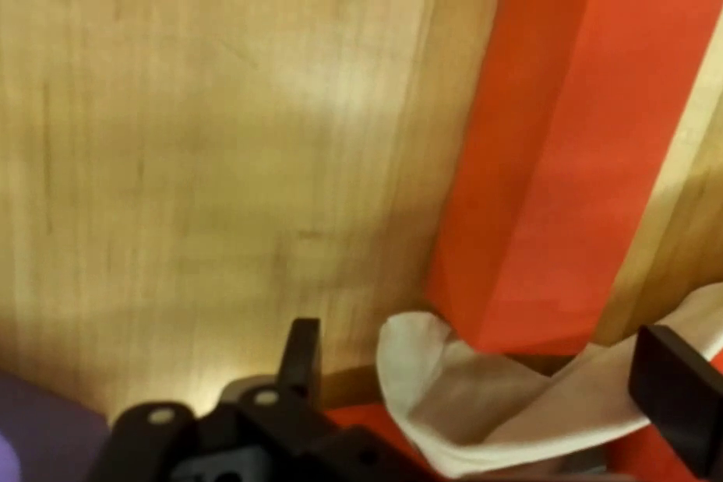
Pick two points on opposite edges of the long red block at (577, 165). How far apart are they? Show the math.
Real size ≈ 5.0 cm
Edge pixels: (469, 125), (650, 193)
Apparent size = √((650 − 469)² + (193 − 125)²) = 193 px
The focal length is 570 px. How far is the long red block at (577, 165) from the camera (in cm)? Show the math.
Depth = focal length × real size ÷ apparent size = 570 × 5.0 ÷ 193 = 14.8 cm
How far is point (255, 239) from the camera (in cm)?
15.9
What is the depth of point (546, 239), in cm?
14.3
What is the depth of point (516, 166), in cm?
14.0
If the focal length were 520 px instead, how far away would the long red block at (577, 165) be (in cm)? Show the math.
Depth = focal length × real size ÷ apparent size = 520 × 5.0 ÷ 193 = 13.5 cm
